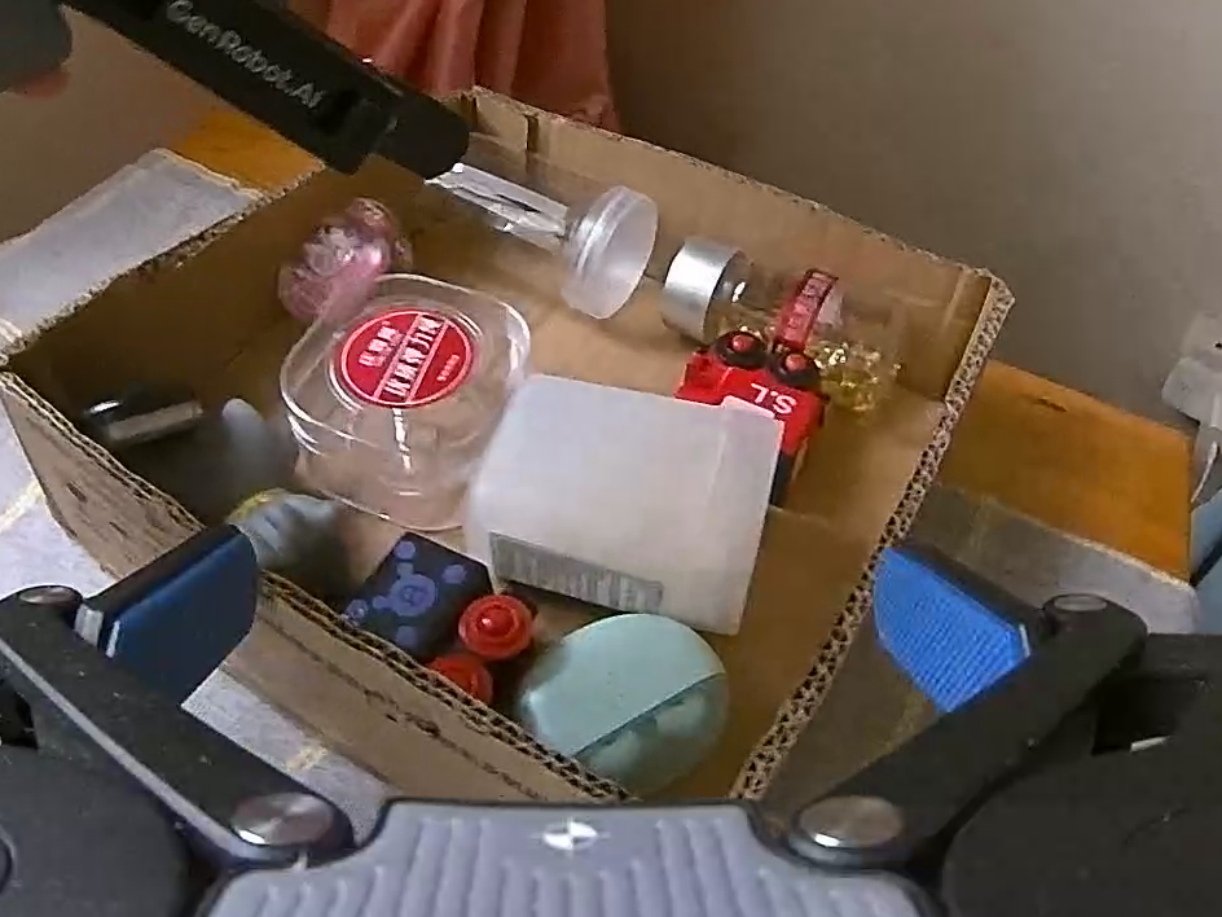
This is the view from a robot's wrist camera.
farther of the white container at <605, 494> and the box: box
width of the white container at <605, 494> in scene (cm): 8
